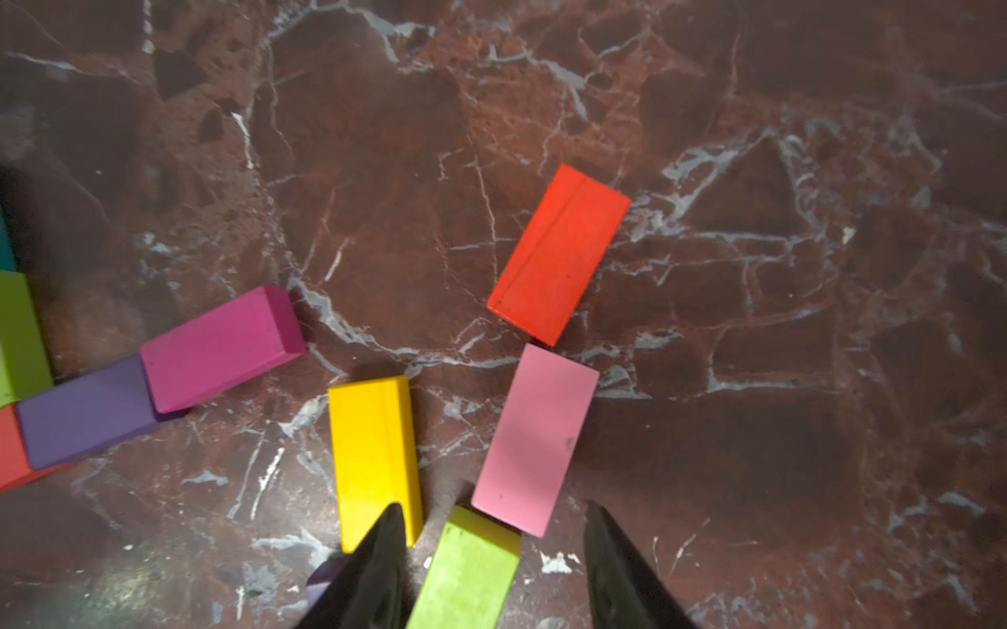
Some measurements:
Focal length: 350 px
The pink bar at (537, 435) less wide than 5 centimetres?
Yes

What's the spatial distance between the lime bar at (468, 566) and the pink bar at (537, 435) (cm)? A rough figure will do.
5 centimetres

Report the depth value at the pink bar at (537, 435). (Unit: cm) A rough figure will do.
13 centimetres

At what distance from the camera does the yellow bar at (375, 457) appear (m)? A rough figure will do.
0.14 metres

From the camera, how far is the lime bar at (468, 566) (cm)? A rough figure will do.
13 centimetres

